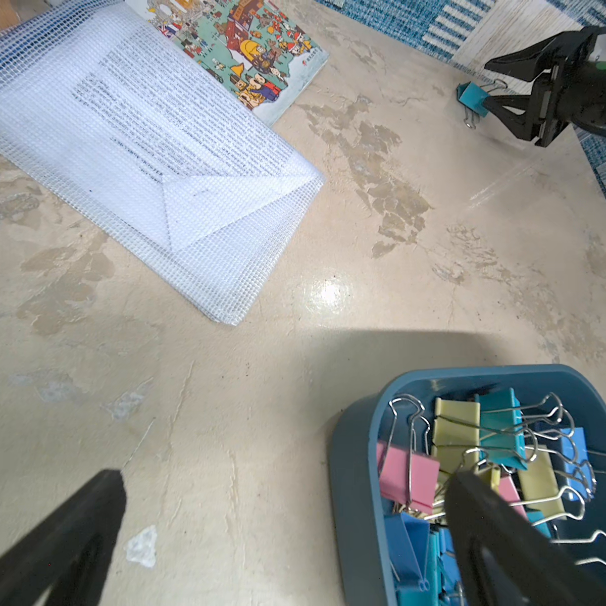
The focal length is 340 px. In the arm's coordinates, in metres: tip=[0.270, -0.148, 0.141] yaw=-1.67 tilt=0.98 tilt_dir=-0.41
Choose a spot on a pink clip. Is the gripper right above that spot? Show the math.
Pink clip: pixel (407, 485)
Where the gripper would land: (203, 477)
Offset right in the image: about 0.121 m
Offset up in the image: about -0.005 m
Image right, in the arm's axes = (cos(yaw), sin(yaw)) = (cos(-1.67), sin(-1.67)) = (-0.099, -0.995)
Image up, in the arm's axes = (-sin(yaw), cos(yaw)) = (0.995, -0.099)
Move = offset right * image right + offset up * image up = 0.121 * (-0.099, -0.995) + (-0.005) * (0.995, -0.099) = (-0.017, -0.120) m
Goal = tip + move = (0.270, -0.148) + (-0.017, -0.120) = (0.253, -0.268) m
Length of the move = sqrt((-0.017)^2 + (-0.120)^2) = 0.121 m
Lined up (within 0.02 m)? 0.121 >= 0.02, so no
